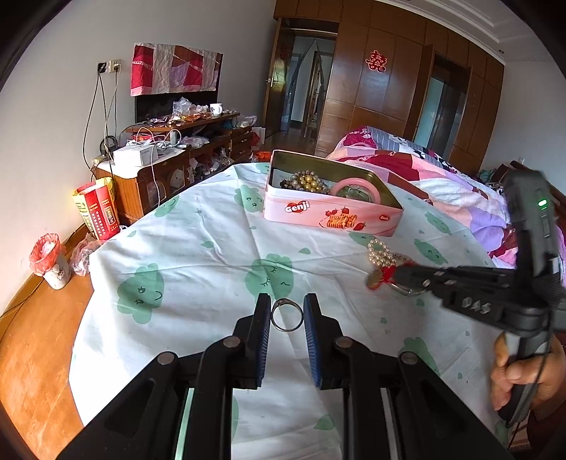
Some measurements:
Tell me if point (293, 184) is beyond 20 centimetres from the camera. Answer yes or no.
yes
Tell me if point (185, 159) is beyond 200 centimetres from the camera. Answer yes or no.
no
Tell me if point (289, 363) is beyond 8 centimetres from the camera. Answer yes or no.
yes
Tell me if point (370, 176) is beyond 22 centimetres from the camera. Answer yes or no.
yes
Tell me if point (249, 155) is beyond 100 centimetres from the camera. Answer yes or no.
yes
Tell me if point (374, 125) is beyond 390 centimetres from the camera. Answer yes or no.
no
